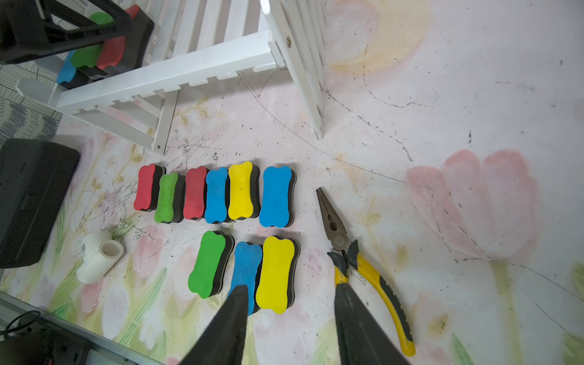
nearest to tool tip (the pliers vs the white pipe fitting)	The pliers
